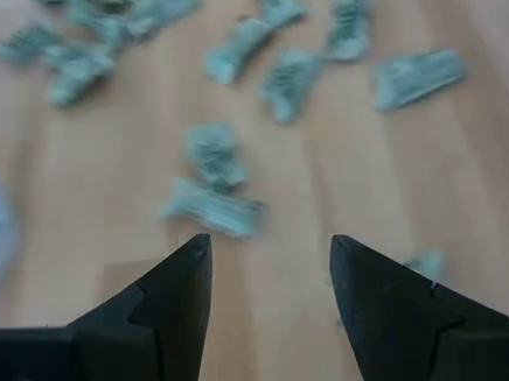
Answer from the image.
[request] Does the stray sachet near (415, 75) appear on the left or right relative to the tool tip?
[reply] Right.
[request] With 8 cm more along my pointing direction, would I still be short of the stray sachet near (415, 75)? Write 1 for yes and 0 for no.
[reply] 1
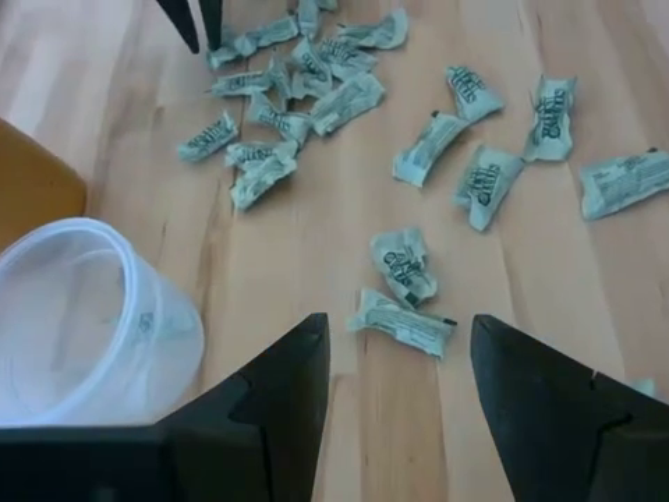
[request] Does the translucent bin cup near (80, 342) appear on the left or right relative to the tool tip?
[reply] Left.
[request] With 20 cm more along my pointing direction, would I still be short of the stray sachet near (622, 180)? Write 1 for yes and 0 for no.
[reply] 0
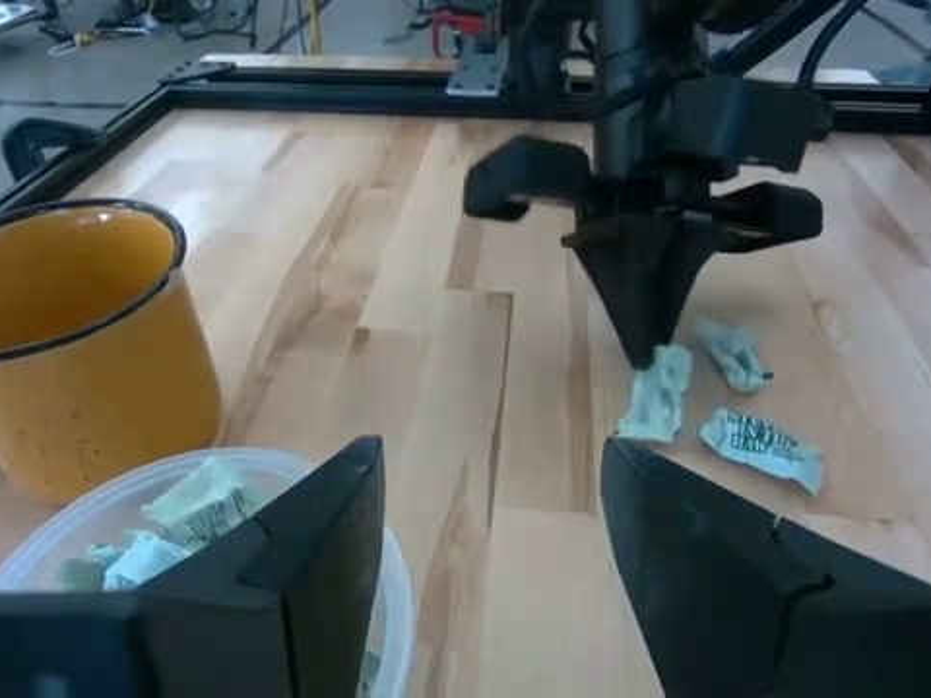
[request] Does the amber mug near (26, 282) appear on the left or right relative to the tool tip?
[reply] Left.
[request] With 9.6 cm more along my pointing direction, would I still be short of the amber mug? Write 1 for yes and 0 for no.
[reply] 1
